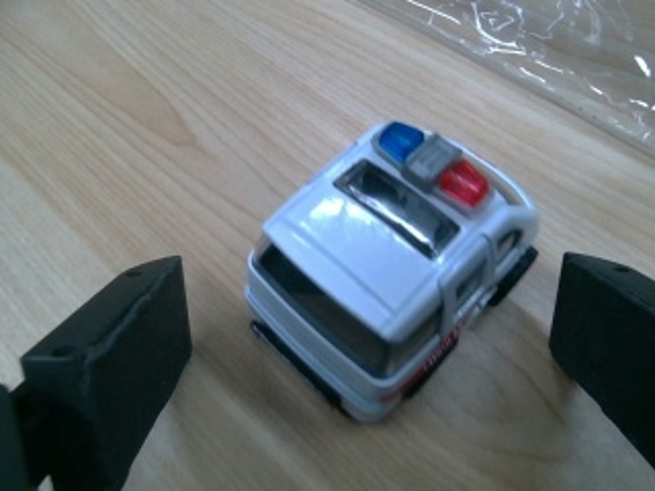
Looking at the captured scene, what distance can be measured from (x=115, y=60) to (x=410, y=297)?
13.7cm

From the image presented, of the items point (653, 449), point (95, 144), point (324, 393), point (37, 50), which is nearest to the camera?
point (653, 449)

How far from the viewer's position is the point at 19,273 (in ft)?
0.368

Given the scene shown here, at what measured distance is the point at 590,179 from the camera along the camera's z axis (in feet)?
0.403

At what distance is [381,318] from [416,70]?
0.106m

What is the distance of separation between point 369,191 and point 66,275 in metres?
0.083

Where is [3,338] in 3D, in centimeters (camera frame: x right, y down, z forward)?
(-7.6, 2.2, 10.4)

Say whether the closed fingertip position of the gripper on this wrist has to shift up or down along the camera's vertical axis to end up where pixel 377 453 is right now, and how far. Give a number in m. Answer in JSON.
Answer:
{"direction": "down", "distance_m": 0.036}

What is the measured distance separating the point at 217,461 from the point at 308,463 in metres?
0.018

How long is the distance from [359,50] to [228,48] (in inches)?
1.75

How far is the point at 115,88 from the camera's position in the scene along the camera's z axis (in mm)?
143

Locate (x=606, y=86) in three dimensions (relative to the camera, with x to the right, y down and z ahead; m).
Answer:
(0.089, -0.050, 0.139)

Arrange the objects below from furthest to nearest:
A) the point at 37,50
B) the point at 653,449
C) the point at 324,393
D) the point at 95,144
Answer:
the point at 37,50 → the point at 95,144 → the point at 324,393 → the point at 653,449

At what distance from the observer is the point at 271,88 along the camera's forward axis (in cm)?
14.1

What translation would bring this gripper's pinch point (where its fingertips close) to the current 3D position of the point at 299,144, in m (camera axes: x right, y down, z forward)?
(-0.018, -0.036, 0.018)

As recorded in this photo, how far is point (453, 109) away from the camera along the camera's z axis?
0.136 m

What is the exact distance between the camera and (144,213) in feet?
0.394

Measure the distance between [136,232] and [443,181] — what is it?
0.271 feet

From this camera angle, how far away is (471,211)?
0.071m

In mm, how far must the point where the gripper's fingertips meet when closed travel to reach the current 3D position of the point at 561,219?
54

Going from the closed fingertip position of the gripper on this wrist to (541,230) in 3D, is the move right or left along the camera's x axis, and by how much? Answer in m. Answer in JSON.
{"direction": "right", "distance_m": 0.046}

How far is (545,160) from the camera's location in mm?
126

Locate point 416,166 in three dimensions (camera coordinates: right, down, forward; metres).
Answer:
(0.015, -0.013, 0.073)

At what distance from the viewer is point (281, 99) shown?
139mm

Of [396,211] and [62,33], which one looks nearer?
[396,211]

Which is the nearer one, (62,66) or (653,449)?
(653,449)

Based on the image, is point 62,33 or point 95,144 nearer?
point 95,144
